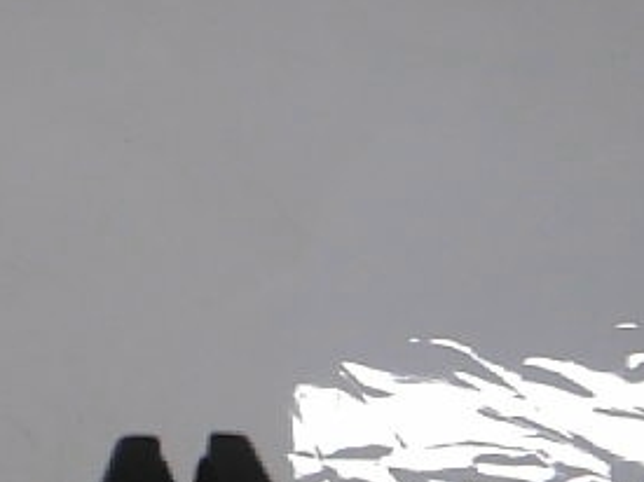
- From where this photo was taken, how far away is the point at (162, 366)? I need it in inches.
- Around 11.6 inches
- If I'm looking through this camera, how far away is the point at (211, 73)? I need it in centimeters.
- Around 35.0 centimeters
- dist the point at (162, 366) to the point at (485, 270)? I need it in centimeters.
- Around 9.3 centimeters
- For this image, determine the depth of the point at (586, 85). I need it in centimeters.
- Around 36.3 centimeters
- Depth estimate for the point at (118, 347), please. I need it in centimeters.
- Around 29.5 centimeters
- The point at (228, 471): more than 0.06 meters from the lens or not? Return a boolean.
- True
